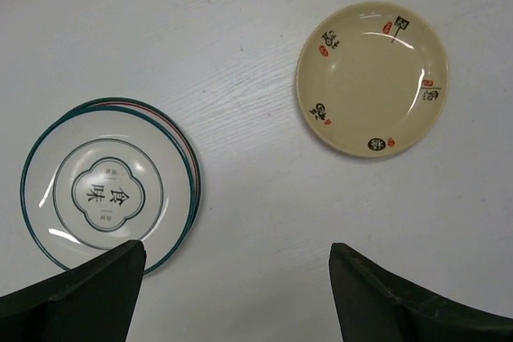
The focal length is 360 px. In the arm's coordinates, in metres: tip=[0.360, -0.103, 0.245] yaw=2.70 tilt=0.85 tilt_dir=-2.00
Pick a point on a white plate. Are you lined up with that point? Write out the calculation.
White plate: at (106, 175)
Going straight down, the gripper lands at: (246, 217)
Gap right in the image ≈ -0.147 m
Gap up in the image ≈ 0.043 m
Image right, in the arm's axes = (cos(yaw), sin(yaw)) = (cos(2.70), sin(2.70)) = (-0.904, 0.427)
Image up, in the arm's axes = (-sin(yaw), cos(yaw)) = (-0.427, -0.904)
Move = gap right · image right + gap up · image up = -0.147 · (-0.904, 0.427) + 0.043 · (-0.427, -0.904) = (0.115, -0.102) m
Target = tip + move = (0.360, -0.103) + (0.115, -0.102) = (0.475, -0.205) m
Length of the move = √(0.115² + (-0.102)²) = 0.154 m
Lined up (within 0.02 m)? 0.154 ≥ 0.02, so no
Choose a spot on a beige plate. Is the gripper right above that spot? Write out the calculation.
Beige plate: at (373, 69)
Going straight down, the gripper lands at: (246, 217)
Gap right in the image ≈ 0.130 m
Gap up in the image ≈ 0.155 m
Image right, in the arm's axes = (cos(yaw), sin(yaw)) = (cos(2.70), sin(2.70)) = (-0.904, 0.427)
Image up, in the arm's axes = (-sin(yaw), cos(yaw)) = (-0.427, -0.904)
Move = gap right · image right + gap up · image up = 0.130 · (-0.904, 0.427) + 0.155 · (-0.427, -0.904) = (-0.184, -0.085) m
Target = tip + move = (0.360, -0.103) + (-0.184, -0.085) = (0.176, -0.188) m
Length of the move = √((-0.184)² + (-0.085)²) = 0.203 m
Lined up (within 0.02 m)? 0.203 ≥ 0.02, so no
